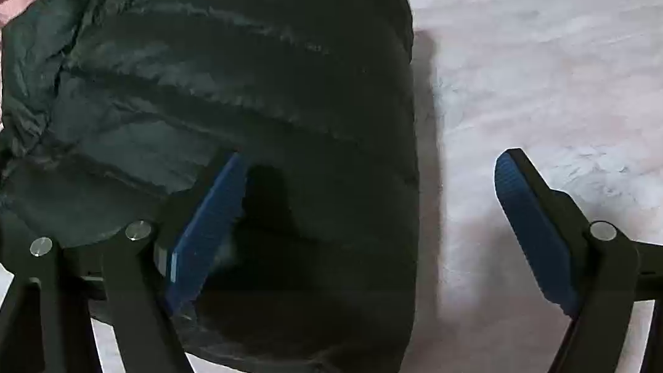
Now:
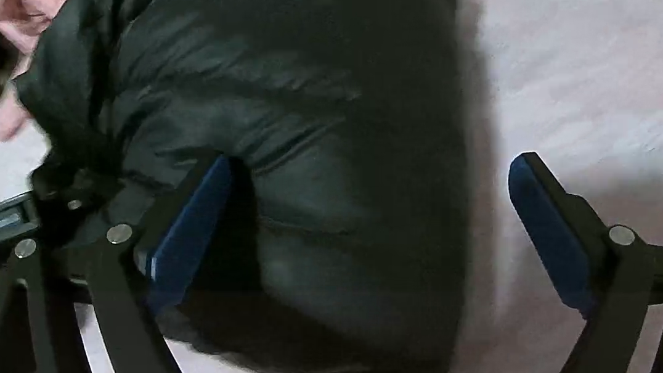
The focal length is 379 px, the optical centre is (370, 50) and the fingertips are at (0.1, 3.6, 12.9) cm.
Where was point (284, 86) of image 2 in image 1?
[249, 109]
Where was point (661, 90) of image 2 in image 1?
[595, 122]
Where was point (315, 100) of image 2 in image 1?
[282, 125]
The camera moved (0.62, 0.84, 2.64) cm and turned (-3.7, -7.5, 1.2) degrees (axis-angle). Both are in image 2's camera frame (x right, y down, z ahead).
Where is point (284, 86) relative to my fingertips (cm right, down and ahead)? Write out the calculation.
Same point in image 1: (249, 109)
Lens distortion: too large to triangulate
Depth ≈ 12.8 cm
Right of the camera = (x − centre x) × depth ÷ focal length = (284 − 370) × 12.8 ÷ 379 = -2.9 cm
Down from the camera = (y − centre y) × depth ÷ focal length = (86 − 50) × 12.8 ÷ 379 = 1.2 cm
Offset = (right, down, depth) − fingertips = (-2.9, 1.2, 12.8) − (0.1, 3.6, 12.9) = (-3.0, -2.4, -0.1) cm
Between the fingers? no
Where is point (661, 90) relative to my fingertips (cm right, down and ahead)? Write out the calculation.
Same point in image 1: (595, 122)
Lens distortion: too large to triangulate
Depth ≈ 18.5 cm
Right of the camera ≈ 18.3 cm
Down from the camera ≈ 2.5 cm
Offset = (right, down, depth) − fingertips = (18.3, 2.5, 18.5) − (0.1, 3.6, 12.9) = (18.2, -1.1, 5.6) cm
Between the fingers? no
